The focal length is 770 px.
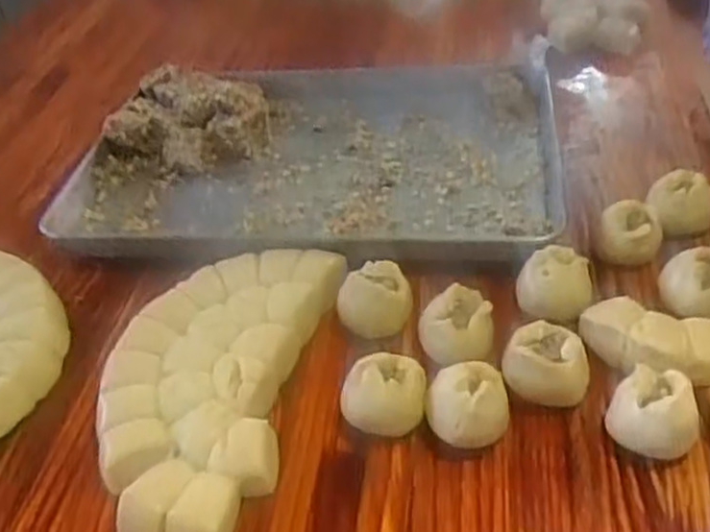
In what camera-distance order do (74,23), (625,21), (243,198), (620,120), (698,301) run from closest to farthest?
(698,301), (243,198), (620,120), (625,21), (74,23)

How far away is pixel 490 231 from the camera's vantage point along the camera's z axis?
34.99 inches

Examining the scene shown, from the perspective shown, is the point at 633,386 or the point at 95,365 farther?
the point at 95,365

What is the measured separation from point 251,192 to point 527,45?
1.960 feet

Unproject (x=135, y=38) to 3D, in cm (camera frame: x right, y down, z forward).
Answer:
(-46.9, -48.8, 167.6)

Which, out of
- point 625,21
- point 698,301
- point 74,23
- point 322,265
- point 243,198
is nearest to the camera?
point 698,301

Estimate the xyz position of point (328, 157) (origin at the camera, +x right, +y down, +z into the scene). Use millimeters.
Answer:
(-37, -151, 1067)

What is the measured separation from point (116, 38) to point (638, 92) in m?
1.08

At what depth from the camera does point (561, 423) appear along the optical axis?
27.11 inches

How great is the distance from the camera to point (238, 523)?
2.152ft

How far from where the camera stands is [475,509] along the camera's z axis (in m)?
0.64

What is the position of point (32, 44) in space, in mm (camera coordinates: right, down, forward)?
(-678, -466, 1654)

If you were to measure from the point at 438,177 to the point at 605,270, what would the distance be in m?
0.26

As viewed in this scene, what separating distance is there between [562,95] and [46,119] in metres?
0.80

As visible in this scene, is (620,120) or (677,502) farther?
(620,120)

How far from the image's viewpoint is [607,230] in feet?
2.79

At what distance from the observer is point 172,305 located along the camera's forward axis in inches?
31.14

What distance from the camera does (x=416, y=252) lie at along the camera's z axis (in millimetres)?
830

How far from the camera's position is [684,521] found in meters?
0.60

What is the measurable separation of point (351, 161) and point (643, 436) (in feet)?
1.84

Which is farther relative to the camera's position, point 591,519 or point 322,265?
point 322,265

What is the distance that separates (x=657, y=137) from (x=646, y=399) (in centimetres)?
56.3

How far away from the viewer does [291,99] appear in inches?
45.85
